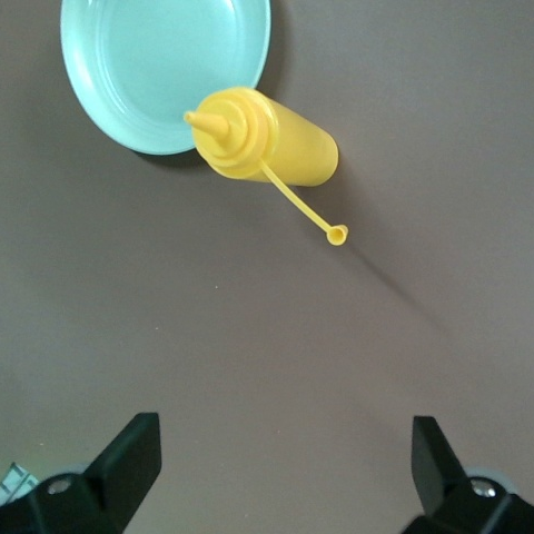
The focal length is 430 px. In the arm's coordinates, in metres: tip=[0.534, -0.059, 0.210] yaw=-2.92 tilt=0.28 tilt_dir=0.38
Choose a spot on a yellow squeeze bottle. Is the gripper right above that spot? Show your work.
Yellow squeeze bottle: at (250, 138)
Spot straight below the gripper: (371, 301)
Gap right in the image ~ -0.040 m
Gap up in the image ~ 0.116 m
Image right, in the arm's axes = (cos(yaw), sin(yaw)) = (cos(-2.92), sin(-2.92)) = (-0.976, -0.220)
Image up, in the arm's axes = (-sin(yaw), cos(yaw)) = (0.220, -0.976)
Move = gap right * image right + gap up * image up = -0.040 * (-0.976, -0.220) + 0.116 * (0.220, -0.976) = (0.065, -0.104) m
Goal = tip + move = (0.534, -0.059) + (0.065, -0.104) = (0.599, -0.163) m
Distance to move = sqrt(0.065**2 + (-0.104)**2) = 0.123 m
Lined up (within 0.02 m)? 0.123 >= 0.02, so no
